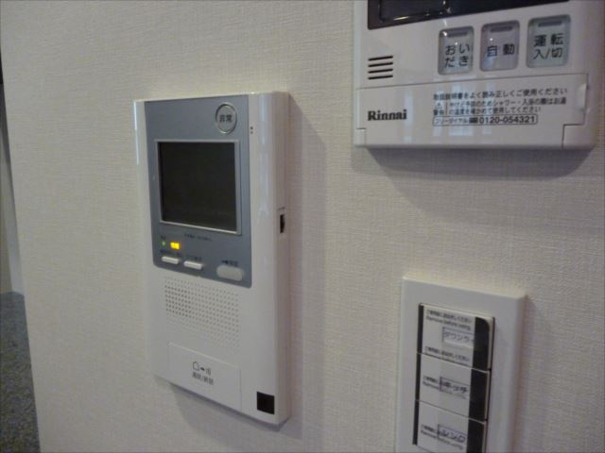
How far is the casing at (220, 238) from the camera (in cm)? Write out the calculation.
Endpoints: (229, 94), (229, 409)
True span ≈ 25.9 cm
Span in the image = 409 - 94 = 315 px
Focal length ≈ 490 px
Depth = focal length * true span / span in the image = 490 * 25.9 / 315 = 40.3 cm
